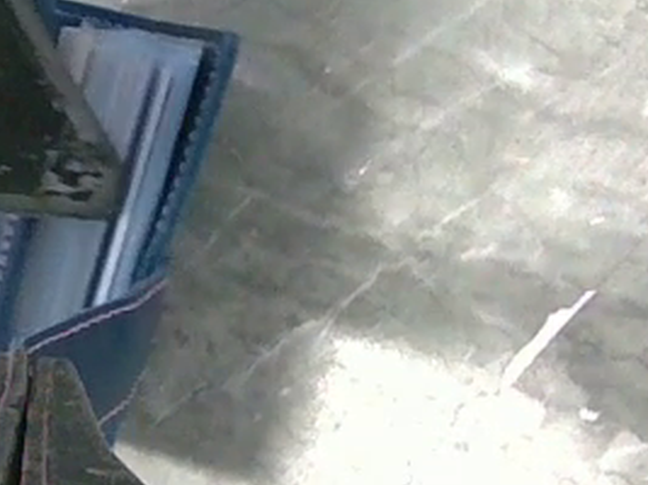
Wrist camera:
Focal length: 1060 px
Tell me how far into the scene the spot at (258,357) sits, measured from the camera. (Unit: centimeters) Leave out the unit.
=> 23.6
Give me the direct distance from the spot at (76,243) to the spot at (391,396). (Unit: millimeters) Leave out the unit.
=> 71
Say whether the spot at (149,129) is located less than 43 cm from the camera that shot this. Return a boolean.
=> true
